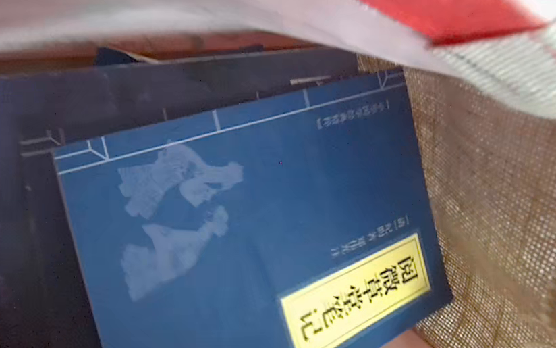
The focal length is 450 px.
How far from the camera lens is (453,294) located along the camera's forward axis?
256 millimetres

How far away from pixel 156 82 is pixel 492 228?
0.173 metres

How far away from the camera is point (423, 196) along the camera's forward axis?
25.0 cm

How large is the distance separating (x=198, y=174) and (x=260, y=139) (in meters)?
0.034

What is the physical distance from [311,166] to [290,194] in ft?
0.057

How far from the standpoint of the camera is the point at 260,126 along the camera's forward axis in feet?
0.713

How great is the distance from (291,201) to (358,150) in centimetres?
4.5

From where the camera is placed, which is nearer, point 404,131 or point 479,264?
point 479,264

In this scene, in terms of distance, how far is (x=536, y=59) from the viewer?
0.104 metres

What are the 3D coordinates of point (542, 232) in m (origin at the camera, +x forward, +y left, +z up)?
(0.177, -0.100, -0.020)

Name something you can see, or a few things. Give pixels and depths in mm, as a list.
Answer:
- yellow label [357,299]: 232 mm

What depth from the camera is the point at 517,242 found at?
191 millimetres

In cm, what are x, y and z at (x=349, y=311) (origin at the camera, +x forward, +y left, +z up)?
(23.0, -3.5, -6.3)

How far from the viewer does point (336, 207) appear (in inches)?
9.06

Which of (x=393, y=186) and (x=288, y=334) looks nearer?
(x=288, y=334)

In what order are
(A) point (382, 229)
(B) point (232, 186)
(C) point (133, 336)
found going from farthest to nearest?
(A) point (382, 229), (B) point (232, 186), (C) point (133, 336)

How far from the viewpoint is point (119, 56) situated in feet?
0.791

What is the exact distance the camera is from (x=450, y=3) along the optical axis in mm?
98
